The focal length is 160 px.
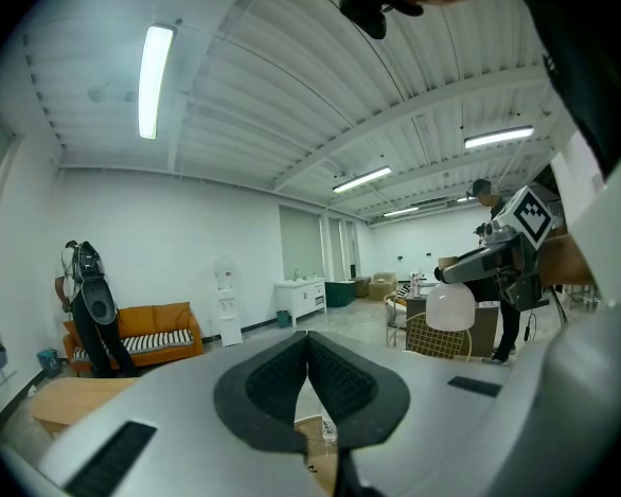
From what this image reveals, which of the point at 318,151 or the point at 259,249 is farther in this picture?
the point at 259,249

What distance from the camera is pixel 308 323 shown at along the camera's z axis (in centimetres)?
290.0

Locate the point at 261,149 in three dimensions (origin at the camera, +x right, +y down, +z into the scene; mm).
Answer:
(-746, -1514, 2190)

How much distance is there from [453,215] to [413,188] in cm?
216.0

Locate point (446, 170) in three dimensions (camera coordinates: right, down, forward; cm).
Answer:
(281.6, -163.6, 258.0)

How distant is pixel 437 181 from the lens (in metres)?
3.49

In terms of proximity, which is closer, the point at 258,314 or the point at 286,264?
the point at 258,314

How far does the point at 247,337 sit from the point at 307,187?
10.991 ft

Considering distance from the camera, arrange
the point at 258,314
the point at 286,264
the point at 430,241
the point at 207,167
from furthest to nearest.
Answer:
the point at 430,241 → the point at 286,264 → the point at 258,314 → the point at 207,167

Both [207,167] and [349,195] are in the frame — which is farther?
[349,195]

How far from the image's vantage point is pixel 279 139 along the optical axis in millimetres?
2026

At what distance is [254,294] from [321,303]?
57.36 inches

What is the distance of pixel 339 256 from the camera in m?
4.99

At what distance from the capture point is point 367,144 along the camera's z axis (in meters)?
2.28

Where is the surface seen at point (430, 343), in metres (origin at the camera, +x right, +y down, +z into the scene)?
(0.954, 0.748, 0.987)

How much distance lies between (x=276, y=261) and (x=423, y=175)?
366.9 centimetres

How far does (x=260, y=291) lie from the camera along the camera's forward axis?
9.624 feet

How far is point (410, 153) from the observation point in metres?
2.43

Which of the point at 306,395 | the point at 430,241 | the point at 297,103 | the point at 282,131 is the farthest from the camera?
the point at 430,241

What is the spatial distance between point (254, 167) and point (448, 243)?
20.356 ft

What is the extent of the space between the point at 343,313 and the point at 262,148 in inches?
137.46

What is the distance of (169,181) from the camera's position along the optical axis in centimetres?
199.1

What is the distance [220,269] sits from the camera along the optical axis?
222.5 centimetres
